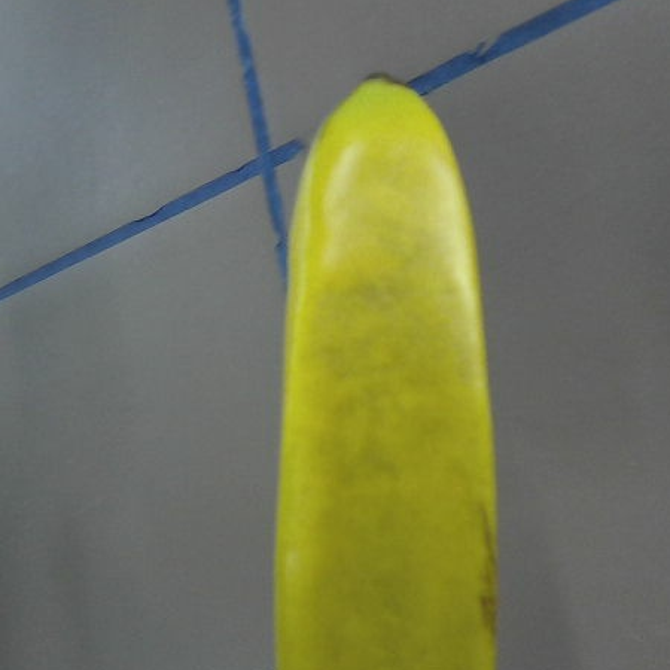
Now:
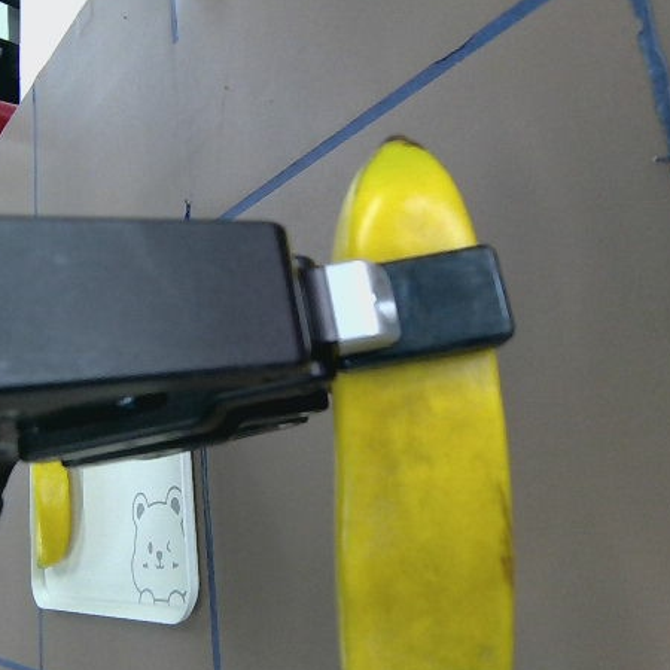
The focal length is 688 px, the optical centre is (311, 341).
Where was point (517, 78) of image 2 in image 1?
[195, 255]
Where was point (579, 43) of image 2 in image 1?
[238, 240]
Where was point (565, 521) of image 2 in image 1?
[230, 631]
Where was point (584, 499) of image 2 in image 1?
[242, 614]
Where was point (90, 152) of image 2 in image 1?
out of view
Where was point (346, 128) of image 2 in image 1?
[62, 259]
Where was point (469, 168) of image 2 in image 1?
[161, 324]
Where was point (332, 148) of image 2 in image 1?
[51, 274]
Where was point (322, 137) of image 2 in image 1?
[42, 262]
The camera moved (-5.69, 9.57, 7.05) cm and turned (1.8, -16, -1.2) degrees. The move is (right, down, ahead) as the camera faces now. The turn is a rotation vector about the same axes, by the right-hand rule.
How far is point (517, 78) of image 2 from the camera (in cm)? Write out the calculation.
In image 1: (195, 255)
Lens distortion: small
Without the rotation = (195, 255) rotated by (-1.8, 16, 1.2) degrees = (390, 277)
Disparity in y = 277 - 78 = 199 px
Pixels from centre = 277 - 341 = -64 px
Depth = (focal length * move down - pixels from centre * move ahead) / disparity = (688 * 9.57 - (-64) * 7.05) / 199 = (6584.16 - (-451.2)) / 199 = 7035.36 / 199 = 35.4 cm
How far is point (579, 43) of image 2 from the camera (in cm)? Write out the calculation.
In image 1: (238, 240)
Lens distortion: small
Without the rotation = (238, 240) rotated by (-1.8, 16, 1.2) degrees = (433, 262)
Disparity in y = 262 - 43 = 219 px
Pixels from centre = 262 - 341 = -79 px
Depth = (focal length * move down - pixels from centre * move ahead) / disparity = (688 * 9.57 - (-79) * 7.05) / 219 = (6584.16 - (-556.95)) / 219 = 7141.11 / 219 = 32.6 cm
